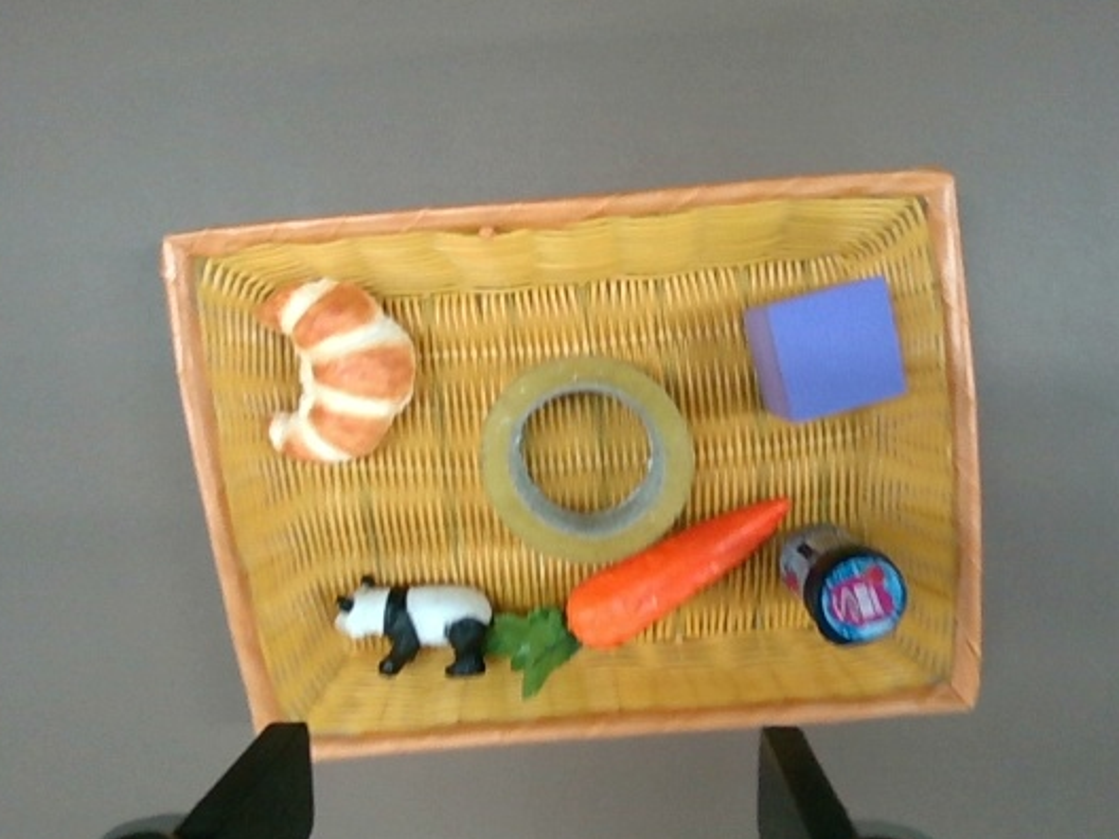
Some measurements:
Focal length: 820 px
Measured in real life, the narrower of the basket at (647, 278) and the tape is the tape.
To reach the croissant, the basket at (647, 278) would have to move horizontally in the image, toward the left.
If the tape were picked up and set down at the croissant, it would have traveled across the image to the left.
